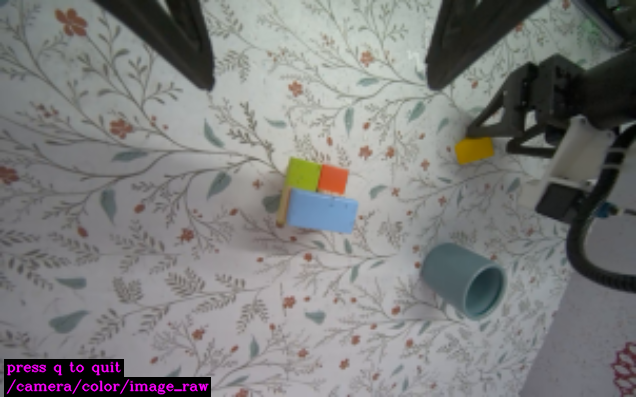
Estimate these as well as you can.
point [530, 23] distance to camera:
306 mm
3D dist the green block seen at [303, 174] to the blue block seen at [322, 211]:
41 mm
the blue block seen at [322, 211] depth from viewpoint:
191 mm
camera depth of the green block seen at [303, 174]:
210 mm
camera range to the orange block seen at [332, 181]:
220 mm
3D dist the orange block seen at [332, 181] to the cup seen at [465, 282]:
207 mm
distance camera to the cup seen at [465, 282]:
273 mm
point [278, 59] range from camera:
222 mm
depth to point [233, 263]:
253 mm
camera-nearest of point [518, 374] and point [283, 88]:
point [283, 88]
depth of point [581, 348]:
500 mm
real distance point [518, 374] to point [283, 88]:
738 mm
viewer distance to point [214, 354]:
270 mm
